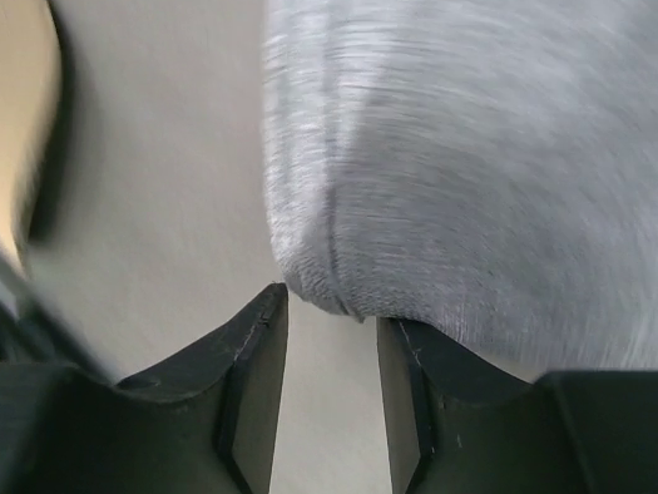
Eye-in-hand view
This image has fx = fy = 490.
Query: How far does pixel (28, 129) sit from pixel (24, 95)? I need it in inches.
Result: 0.5in.
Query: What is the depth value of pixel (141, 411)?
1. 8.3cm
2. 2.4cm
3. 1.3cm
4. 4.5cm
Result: 4.
